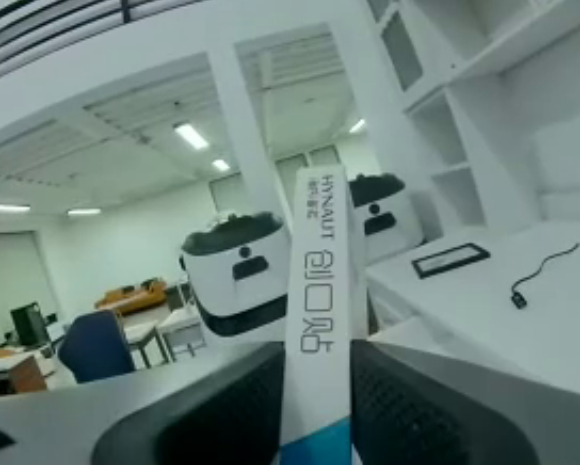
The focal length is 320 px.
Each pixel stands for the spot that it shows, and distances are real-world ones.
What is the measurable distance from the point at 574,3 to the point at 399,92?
0.71 metres

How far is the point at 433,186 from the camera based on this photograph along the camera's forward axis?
1.09m

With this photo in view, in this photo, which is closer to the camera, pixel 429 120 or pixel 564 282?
pixel 564 282

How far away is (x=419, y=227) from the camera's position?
1.51 meters

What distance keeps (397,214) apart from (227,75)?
5.161 feet

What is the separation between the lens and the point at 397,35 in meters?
0.91

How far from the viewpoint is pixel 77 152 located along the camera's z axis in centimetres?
350.3

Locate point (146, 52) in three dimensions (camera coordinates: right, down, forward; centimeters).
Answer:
(-109.9, -130.7, 207.1)

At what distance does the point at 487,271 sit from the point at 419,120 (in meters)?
0.63

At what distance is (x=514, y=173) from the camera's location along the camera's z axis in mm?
830

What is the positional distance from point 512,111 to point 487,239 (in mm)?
412

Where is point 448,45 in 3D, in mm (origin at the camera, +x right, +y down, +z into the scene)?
(477, -554, 795)

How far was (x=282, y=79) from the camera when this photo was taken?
10.765 feet

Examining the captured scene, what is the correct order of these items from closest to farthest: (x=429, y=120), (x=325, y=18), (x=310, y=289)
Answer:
(x=310, y=289) < (x=429, y=120) < (x=325, y=18)

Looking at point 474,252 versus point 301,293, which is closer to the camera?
point 301,293

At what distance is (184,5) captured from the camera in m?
2.05

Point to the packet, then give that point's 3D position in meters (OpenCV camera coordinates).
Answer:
(320, 327), at (0.010, 0.033, 0.110)

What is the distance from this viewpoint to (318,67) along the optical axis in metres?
3.27
